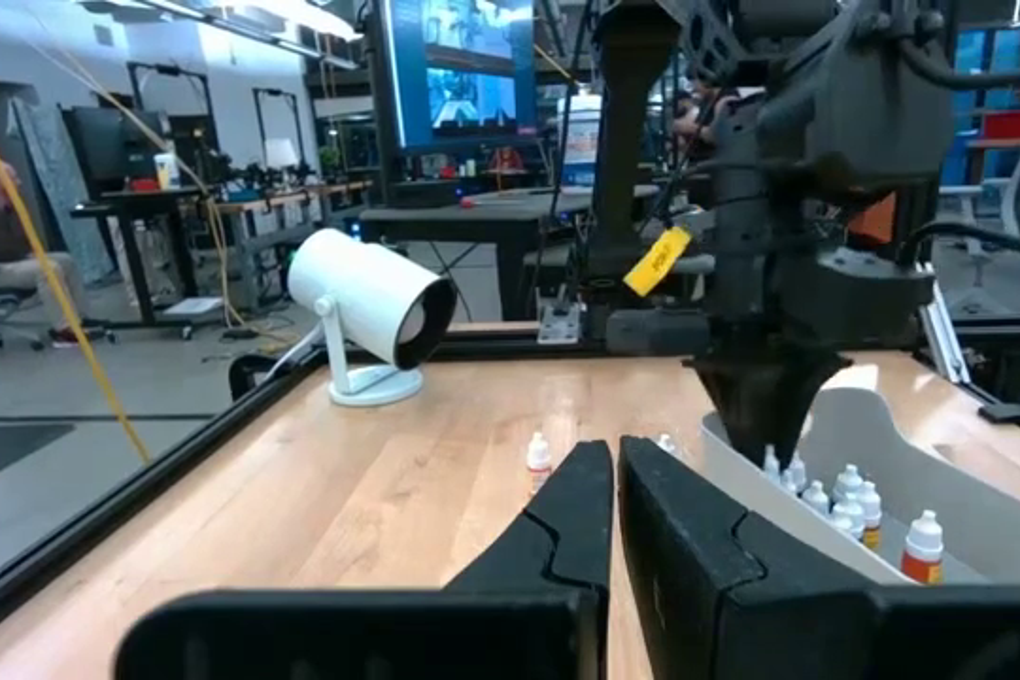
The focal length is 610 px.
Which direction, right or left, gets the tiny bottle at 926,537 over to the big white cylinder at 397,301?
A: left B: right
A

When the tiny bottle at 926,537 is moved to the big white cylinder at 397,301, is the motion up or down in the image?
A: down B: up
B

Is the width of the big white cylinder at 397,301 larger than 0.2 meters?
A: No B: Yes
A

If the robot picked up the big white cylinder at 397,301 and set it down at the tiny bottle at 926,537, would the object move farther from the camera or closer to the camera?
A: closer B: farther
A

